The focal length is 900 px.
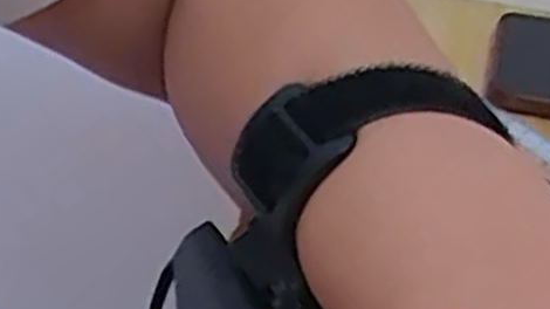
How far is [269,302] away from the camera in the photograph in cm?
24.0

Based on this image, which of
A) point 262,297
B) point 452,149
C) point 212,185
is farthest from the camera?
point 212,185

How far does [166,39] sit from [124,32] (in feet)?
0.045

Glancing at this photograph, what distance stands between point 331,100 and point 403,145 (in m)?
0.025

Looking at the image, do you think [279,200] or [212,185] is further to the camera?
[212,185]

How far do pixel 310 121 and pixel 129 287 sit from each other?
31.7cm

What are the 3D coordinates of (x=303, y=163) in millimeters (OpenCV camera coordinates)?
(7, 2, 223)

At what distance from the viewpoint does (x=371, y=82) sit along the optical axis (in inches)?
9.09

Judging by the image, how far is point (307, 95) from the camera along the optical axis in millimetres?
236

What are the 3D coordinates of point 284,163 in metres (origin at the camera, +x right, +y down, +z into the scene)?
(0.003, 0.002, 0.227)

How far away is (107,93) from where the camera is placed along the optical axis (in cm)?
50.6

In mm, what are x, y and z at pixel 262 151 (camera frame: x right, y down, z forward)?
(-3, -1, 235)

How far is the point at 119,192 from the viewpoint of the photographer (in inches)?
20.35

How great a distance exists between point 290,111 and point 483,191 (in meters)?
0.058

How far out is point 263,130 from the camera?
0.784 feet

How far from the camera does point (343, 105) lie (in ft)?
0.746

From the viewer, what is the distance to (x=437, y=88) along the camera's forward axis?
229 millimetres

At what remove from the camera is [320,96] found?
233 millimetres

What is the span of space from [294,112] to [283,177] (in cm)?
1.9

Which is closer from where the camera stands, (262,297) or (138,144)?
(262,297)

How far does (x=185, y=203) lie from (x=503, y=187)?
1.035 ft

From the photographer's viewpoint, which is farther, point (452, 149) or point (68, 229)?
point (68, 229)

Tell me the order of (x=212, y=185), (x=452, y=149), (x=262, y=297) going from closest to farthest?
1. (x=452, y=149)
2. (x=262, y=297)
3. (x=212, y=185)
